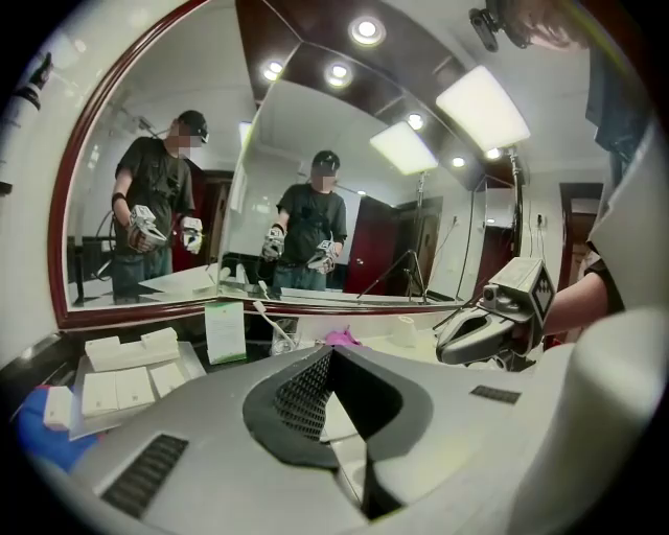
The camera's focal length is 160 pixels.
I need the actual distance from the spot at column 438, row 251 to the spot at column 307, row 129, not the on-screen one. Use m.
1.81 m
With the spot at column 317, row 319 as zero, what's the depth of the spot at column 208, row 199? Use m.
1.35 m
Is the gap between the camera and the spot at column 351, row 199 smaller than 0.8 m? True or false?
false
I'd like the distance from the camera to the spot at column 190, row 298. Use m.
0.31 m
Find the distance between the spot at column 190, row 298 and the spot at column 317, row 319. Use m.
0.36 m
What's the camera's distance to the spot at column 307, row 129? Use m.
1.21 m
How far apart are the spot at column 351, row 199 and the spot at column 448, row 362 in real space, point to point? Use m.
2.09 m
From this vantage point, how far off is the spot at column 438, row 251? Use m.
1.51 m
